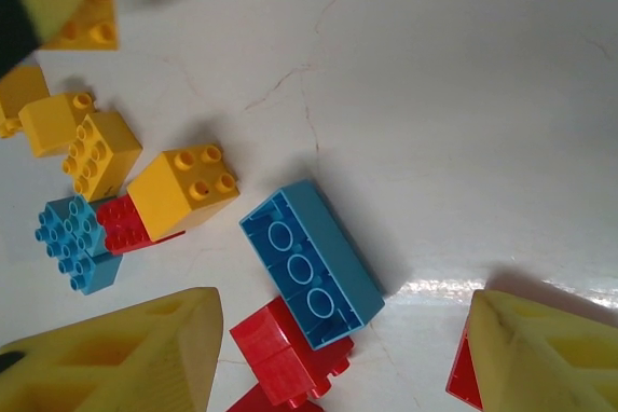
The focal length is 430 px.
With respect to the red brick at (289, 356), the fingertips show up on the right side of the frame.
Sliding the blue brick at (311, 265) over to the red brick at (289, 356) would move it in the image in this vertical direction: down.
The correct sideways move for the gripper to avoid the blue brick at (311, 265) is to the right.
